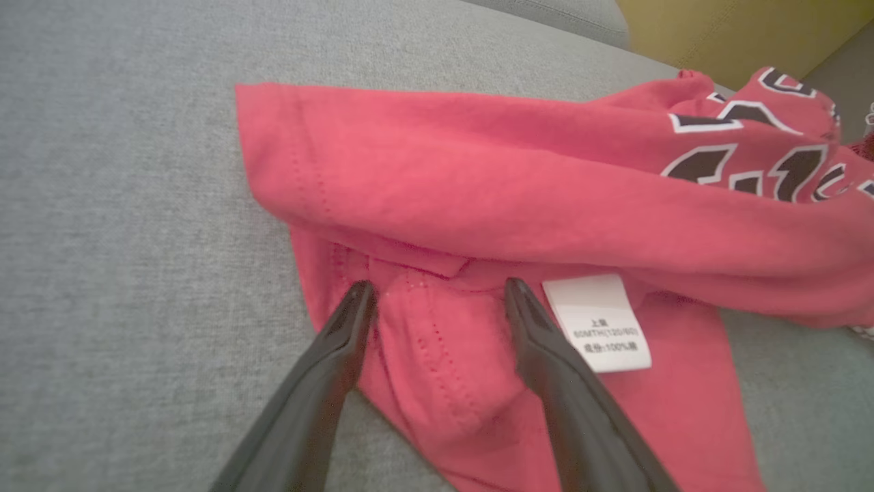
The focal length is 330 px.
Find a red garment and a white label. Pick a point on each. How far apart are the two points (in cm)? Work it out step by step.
Red garment: at (441, 193), depth ≈ 9.1 cm
White label: at (590, 303), depth ≈ 10.6 cm
Offset across the image ≈ 5.7 cm
Depth offset = 10.6 - 9.1 = 1.5 cm
Distance = √(offset across the image² + depth offset²) = √(5.7² + 1.5²) = 5.9 cm
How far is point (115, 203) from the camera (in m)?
0.097
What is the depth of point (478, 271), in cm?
10.8
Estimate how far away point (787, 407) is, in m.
0.140
